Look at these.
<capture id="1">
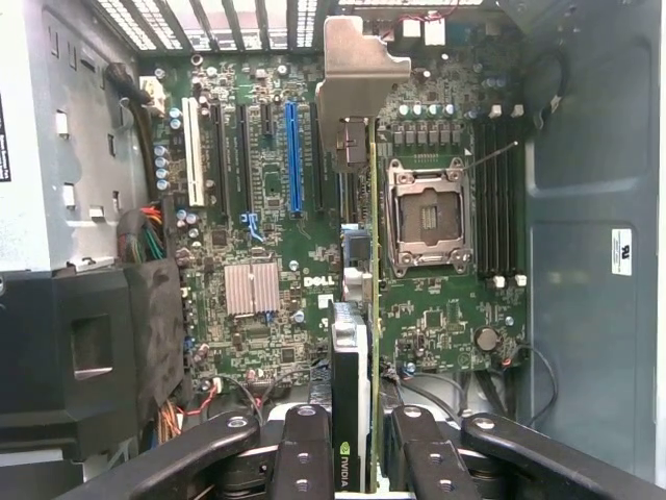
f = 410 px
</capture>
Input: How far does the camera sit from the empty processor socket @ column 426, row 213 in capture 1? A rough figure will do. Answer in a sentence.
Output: Along the camera's viewing axis, the empty processor socket @ column 426, row 213 in capture 1 is 361 millimeters out.
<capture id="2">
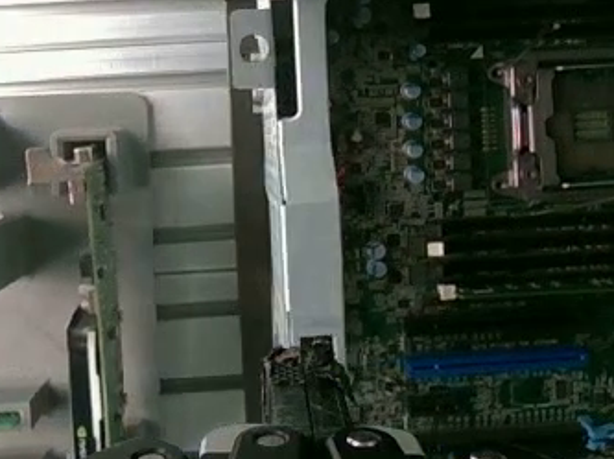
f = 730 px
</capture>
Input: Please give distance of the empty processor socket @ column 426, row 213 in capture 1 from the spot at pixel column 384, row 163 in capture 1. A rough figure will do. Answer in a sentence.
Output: The real-world distance between the empty processor socket @ column 426, row 213 in capture 1 and the spot at pixel column 384, row 163 in capture 1 is approximately 57 millimeters.
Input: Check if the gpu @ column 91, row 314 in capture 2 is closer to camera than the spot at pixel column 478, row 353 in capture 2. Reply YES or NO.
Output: YES.
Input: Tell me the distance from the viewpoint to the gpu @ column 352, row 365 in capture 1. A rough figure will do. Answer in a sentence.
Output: Measured from the camera, the gpu @ column 352, row 365 in capture 1 is 120 millimeters away.
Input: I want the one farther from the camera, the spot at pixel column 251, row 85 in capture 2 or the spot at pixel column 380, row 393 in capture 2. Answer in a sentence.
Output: Given the spot at pixel column 251, row 85 in capture 2 and the spot at pixel column 380, row 393 in capture 2, the farther one from the lens is the spot at pixel column 380, row 393 in capture 2.
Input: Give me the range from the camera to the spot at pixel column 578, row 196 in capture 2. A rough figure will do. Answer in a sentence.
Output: The camera is separated from the spot at pixel column 578, row 196 in capture 2 by 369 millimeters.
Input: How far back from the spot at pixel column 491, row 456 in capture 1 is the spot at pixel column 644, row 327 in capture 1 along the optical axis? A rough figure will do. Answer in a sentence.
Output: The camera's distance to the spot at pixel column 644, row 327 in capture 1 is greater than its distance to the spot at pixel column 491, row 456 in capture 1 by 154 millimeters.
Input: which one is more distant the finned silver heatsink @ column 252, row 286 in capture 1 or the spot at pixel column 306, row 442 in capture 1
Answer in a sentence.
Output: Looking at the finned silver heatsink @ column 252, row 286 in capture 1 and the spot at pixel column 306, row 442 in capture 1, the one further back is the finned silver heatsink @ column 252, row 286 in capture 1.
